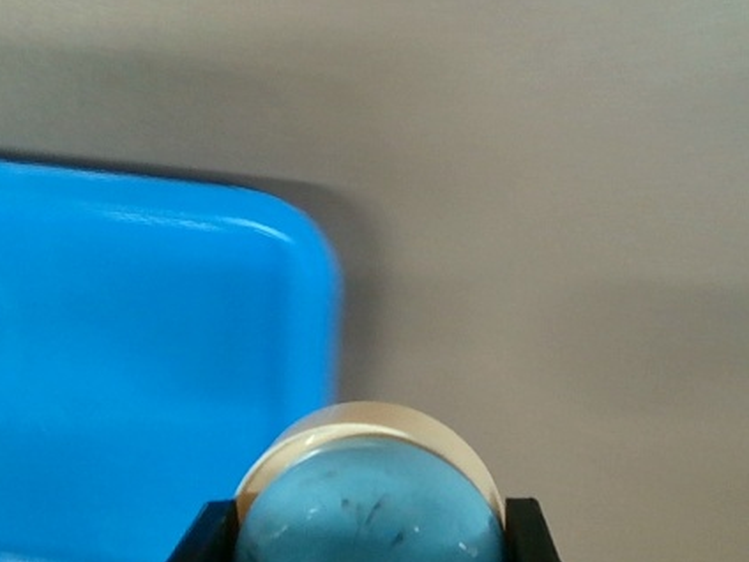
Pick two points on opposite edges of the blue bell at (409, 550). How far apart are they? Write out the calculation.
Actual span ≈ 5.4 cm
Opposite edges: (235, 550), (506, 550)
Span in the image = 506 - 235 = 271 px
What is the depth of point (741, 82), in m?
0.270
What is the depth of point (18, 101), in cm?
28.6
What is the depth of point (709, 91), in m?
0.272
